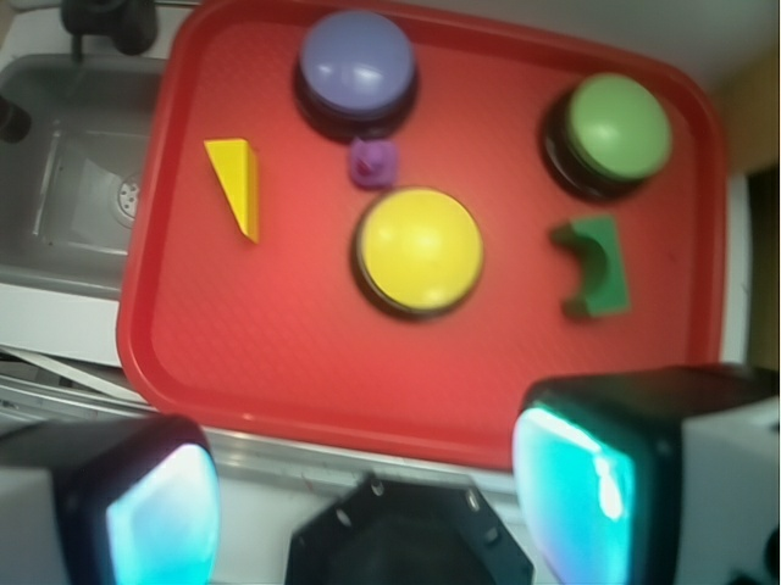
- For a 11 cm opening, is the yellow button narrow enough?
a) No b) Yes
- b) Yes
- need distance the wedge at x=238, y=183 to the yellow button at x=419, y=248
a) 11.6 cm b) 7.7 cm
- a) 11.6 cm
